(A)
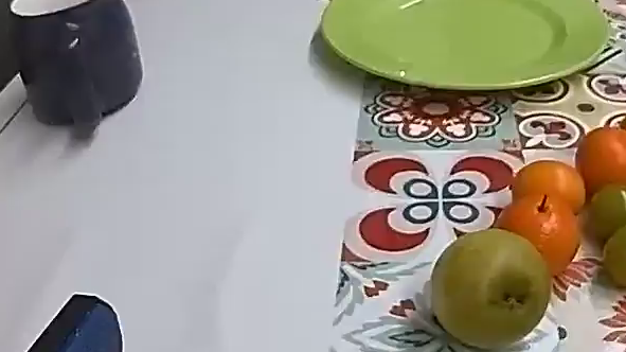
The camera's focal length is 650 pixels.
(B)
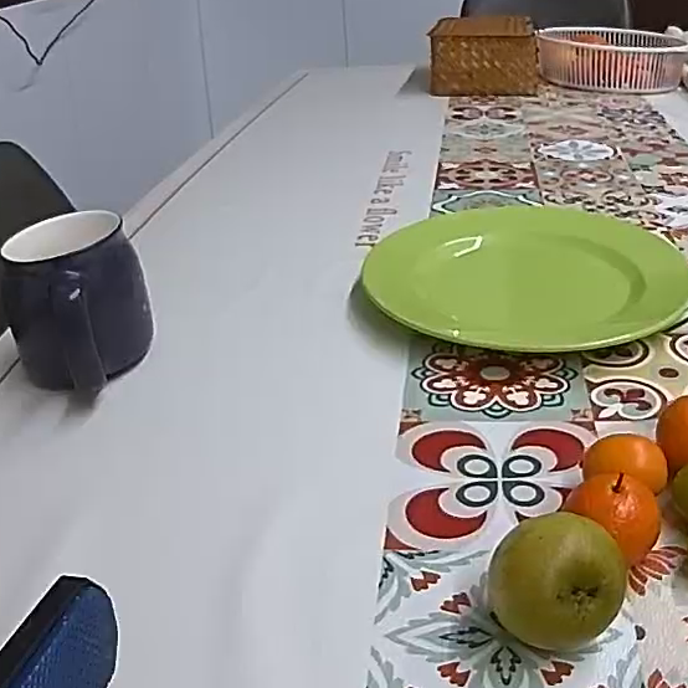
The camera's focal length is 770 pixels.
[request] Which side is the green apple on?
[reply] right
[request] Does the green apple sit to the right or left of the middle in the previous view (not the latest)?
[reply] right
